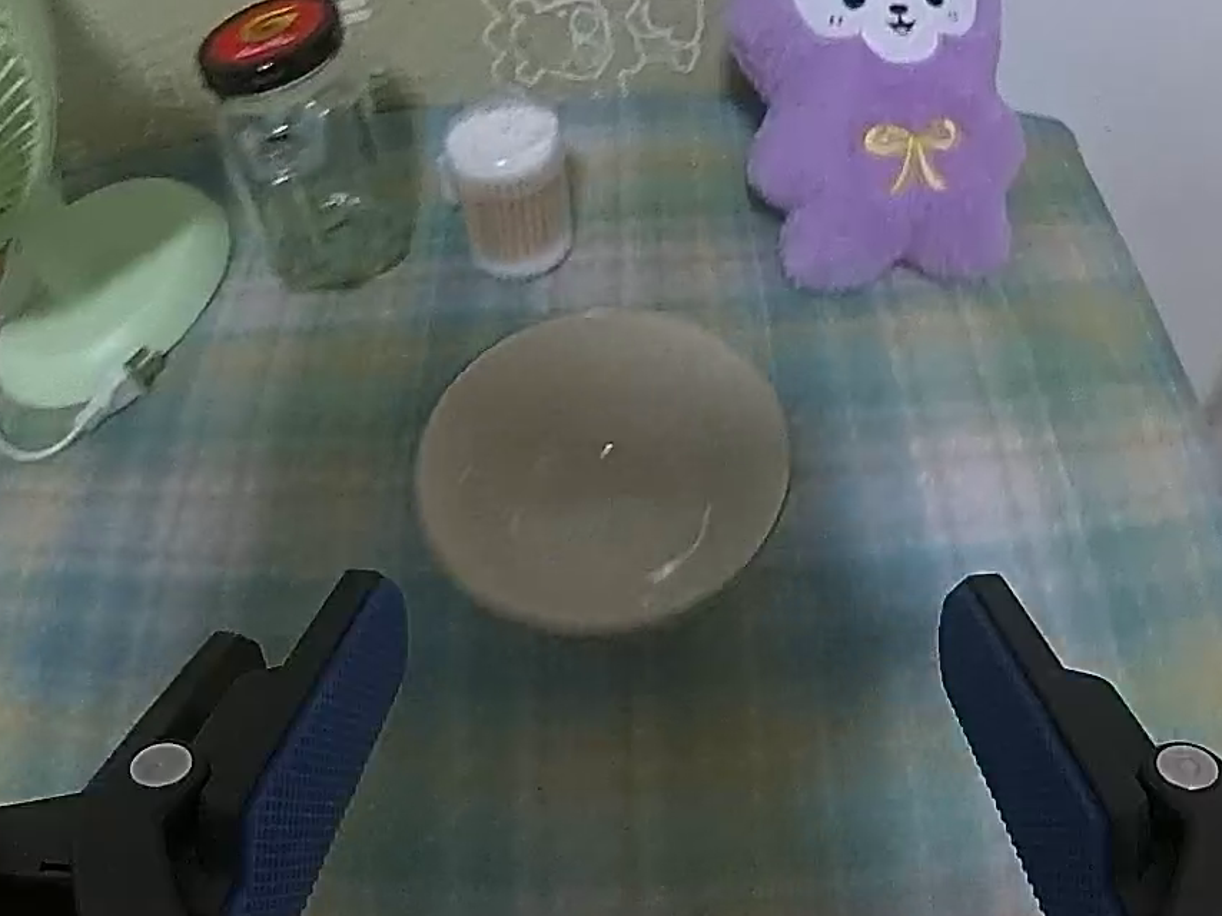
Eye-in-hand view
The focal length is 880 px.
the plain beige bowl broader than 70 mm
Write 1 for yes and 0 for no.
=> 1
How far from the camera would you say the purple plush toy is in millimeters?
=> The distance between the camera and the purple plush toy comes out to 383 mm.
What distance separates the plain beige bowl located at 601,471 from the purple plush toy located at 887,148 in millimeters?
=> The actual distance between the plain beige bowl located at 601,471 and the purple plush toy located at 887,148 is close to 193 mm.
